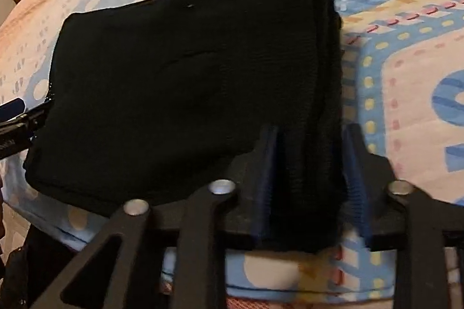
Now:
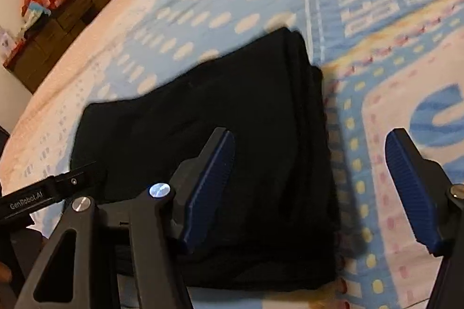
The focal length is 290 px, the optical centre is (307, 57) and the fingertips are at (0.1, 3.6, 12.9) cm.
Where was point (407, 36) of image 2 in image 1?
[437, 8]
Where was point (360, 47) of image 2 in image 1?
[387, 6]
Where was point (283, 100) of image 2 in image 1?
[309, 41]
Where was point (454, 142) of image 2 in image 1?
out of view
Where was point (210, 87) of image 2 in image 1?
[215, 17]
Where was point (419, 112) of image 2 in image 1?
[442, 87]
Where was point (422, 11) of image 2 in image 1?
out of view
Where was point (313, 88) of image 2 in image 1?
[336, 35]
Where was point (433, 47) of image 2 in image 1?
[463, 25]
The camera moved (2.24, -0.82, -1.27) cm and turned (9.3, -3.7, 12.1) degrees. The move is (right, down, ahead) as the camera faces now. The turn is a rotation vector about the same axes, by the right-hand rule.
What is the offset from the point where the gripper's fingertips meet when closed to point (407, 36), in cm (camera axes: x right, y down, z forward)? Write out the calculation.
Same point in image 1: (437, 8)
Lens distortion: too large to triangulate
Estimated depth ≈ 18.0 cm
Right of the camera ≈ 6.5 cm
Down from the camera ≈ -1.3 cm
From the fingertips = (right, down, depth) − fingertips = (6.5, -1.3, 18.0) − (0.1, 3.6, 12.9) = (6.4, -4.9, 5.1) cm
Would the fingertips close on that exact spot? no
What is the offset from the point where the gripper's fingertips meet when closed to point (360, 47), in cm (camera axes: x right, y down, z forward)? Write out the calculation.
Same point in image 1: (387, 6)
Lens distortion: small
Corrected for the turn = (387, 6) rotated by (-9.3, 3.7, -12.1) degrees = (398, 35)
Parallax in x = 398 − 360 = 38 px
Pixels from centre = 398 − 307 = 91 px
Depth = (focal length × move right − pixels from centre × move ahead) ÷ parallax = (290 × 2.24 − 91 × (-1.27)) ÷ 38 = (649.6 − (-115.57)) ÷ 38 = 765.17 ÷ 38 = 20.1 cm
Right of the camera = (x − centre x) × depth ÷ focal length = (360 − 307) × 20.1 ÷ 290 = 3.7 cm
Down from the camera = (y − centre y) × depth ÷ focal length = (47 − 57) × 20.1 ÷ 290 = -0.7 cm
From the fingertips = (right, down, depth) − fingertips = (3.7, -0.7, 20.1) − (0.1, 3.6, 12.9) = (3.6, -4.3, 7.2) cm
Would the fingertips close on that exact spot? no
